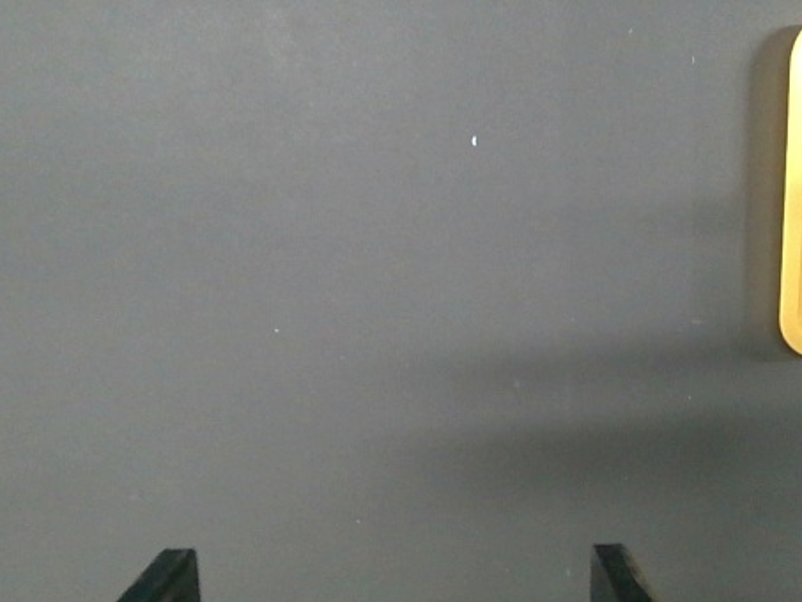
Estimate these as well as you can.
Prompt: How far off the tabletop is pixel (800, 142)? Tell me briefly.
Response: Relative to the tabletop, the height of pixel (800, 142) is 0.023 meters.

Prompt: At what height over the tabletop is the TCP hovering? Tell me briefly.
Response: The tool tip's height over the tabletop is 0.403 meters.

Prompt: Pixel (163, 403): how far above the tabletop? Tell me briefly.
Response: Measured up from the tabletop, pixel (163, 403) is at 0.000 meters.

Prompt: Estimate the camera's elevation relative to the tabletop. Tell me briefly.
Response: The lens's height over the tabletop is 0.550 meters.

